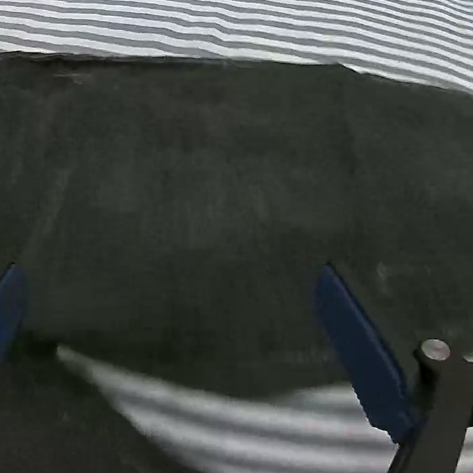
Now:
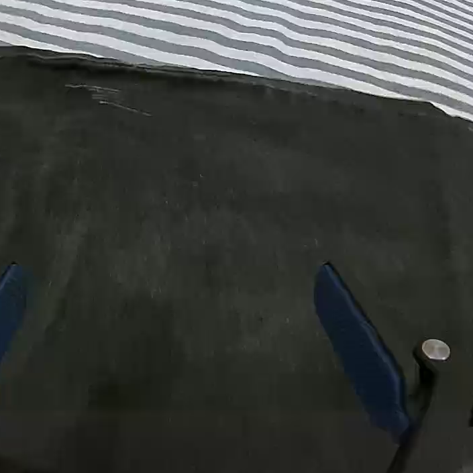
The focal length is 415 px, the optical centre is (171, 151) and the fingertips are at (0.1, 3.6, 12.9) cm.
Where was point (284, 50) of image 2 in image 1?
[222, 37]
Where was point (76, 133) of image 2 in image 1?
[61, 109]
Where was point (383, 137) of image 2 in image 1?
[299, 93]
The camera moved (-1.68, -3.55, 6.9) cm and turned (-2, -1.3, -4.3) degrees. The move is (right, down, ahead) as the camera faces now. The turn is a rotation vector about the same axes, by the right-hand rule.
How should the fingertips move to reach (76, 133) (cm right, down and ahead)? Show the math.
Match in image 1: (61, 109)
Lens distortion: small
Corrected for the turn = (61, 109) rotated by (2, 1.3, 4.3) degrees = (75, 87)
Disparity in y = 87 - 133 = -46 px
Pixels from centre = 87 - 151 = -64 px
Depth = (focal length * move down - pixels from centre * move ahead) / disparity = (415 * (-3.55) - (-64) * 6.9) / (-46) = (-1473.25 - (-441.6)) / (-46) = -1031.65 / (-46) = 22.4 cm
Right of the camera = (x - centre x) * depth / focal length = (76 - 171) * 22.4 / 415 = -5.1 cm
Down from the camera = (y - centre y) * depth / focal length = (133 - 151) * 22.4 / 415 = -1.0 cm
Offset = (right, down, depth) - fingertips = (-5.1, -1.0, 22.4) - (0.1, 3.6, 12.9) = (-5.2, -4.6, 9.5) cm
Would closing now pinch that exact spot? no
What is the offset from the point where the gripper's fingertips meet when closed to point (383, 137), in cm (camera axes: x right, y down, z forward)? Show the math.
Match in image 1: (299, 93)
Lens distortion: too large to triangulate
Estimated depth: about 20.5 cm
Right of the camera: about 11.6 cm
Down from the camera: about -0.7 cm
Offset = (right, down, depth) - fingertips = (11.6, -0.7, 20.5) - (0.1, 3.6, 12.9) = (11.5, -4.3, 7.6) cm
Would closing now pinch that exact spot? no
